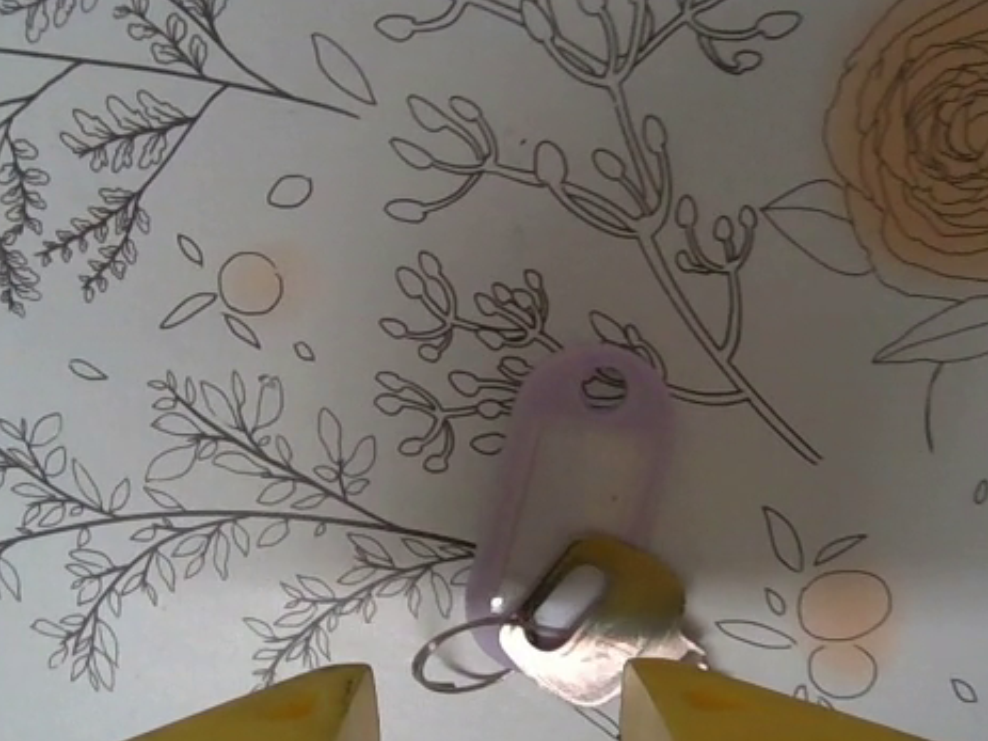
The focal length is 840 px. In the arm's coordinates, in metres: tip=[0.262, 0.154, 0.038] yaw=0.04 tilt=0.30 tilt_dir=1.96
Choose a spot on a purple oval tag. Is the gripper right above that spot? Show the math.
Purple oval tag: at (585, 447)
Going straight down, the gripper lands at: (515, 601)
Error right in the picture ≈ 0.010 m
Error up in the picture ≈ 0.023 m
Picture right, in the arm's axes = (cos(yaw), sin(yaw)) = (cos(0.04), sin(0.04)) = (0.999, 0.040)
Picture up, in the arm's axes = (-sin(yaw), cos(yaw)) = (-0.040, 0.999)
Move = error right · picture right + error up · picture up = 0.010 · (0.999, 0.040) + 0.023 · (-0.040, 0.999) = (0.009, 0.023) m
Target = tip + move = (0.262, 0.154) + (0.009, 0.023) = (0.271, 0.177) m
Length of the move = √(0.009² + 0.023²) = 0.025 m
Lined up (within 0.02 m)? 0.025 ≥ 0.02, so no
